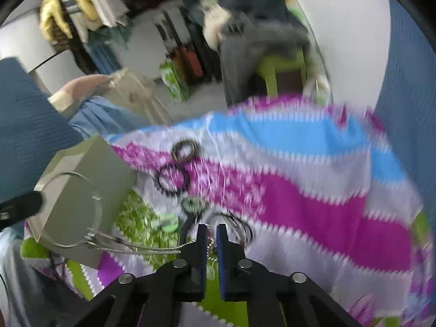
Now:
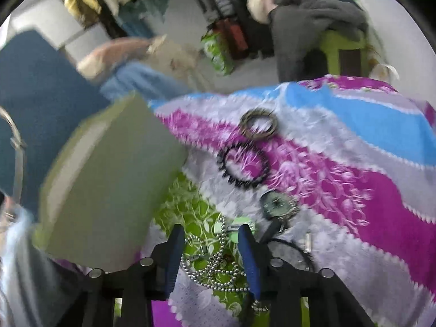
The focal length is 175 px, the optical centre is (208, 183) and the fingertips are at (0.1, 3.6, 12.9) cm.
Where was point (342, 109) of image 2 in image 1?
[251, 128]
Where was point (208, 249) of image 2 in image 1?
[146, 237]
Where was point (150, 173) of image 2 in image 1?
[110, 191]
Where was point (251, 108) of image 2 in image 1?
[181, 138]
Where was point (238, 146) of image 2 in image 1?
[169, 167]
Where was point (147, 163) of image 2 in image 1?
[108, 184]
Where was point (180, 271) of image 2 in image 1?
[130, 255]
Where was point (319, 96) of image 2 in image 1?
[234, 121]
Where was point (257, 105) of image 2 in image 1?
[186, 135]
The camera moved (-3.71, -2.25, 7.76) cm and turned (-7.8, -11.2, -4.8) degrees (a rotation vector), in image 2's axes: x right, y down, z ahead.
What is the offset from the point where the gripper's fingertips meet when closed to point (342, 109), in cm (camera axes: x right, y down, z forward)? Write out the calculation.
Same point in image 1: (251, 128)
Lens distortion: too large to triangulate
Depth by eye: about 14.7 cm
Right of the camera: about 15.7 cm
Down from the camera: about -8.8 cm
From the fingertips = (right, down, depth) - fingertips = (15.7, -8.8, 14.7) - (0.1, 3.6, 12.9) = (15.6, -12.4, 1.8) cm
Between the fingers? no
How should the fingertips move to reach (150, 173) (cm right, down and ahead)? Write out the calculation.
Same point in image 1: (110, 191)
Lens distortion: significant, but it mostly cancels in the depth
Without the rotation = (110, 191) rotated by (7.8, 11.2, 4.8) degrees = (151, 161)
Shift in y = 161 - 173 = -12 px
Pixels from centre = 161 - 183 = -22 px
Depth = (focal length * move down - pixels from centre * move ahead) / shift = (175 * (-2.25) - (-22) * 7.76) / (-12) = (-393.75 - (-170.72)) / (-12) = -223.03 / (-12) = 18.6 cm
Right of the camera: about -6.5 cm
Down from the camera: about -1.2 cm
From the fingertips = (right, down, depth) - fingertips = (-6.5, -1.2, 18.6) - (0.1, 3.6, 12.9) = (-6.6, -4.8, 5.7) cm
Between the fingers? no
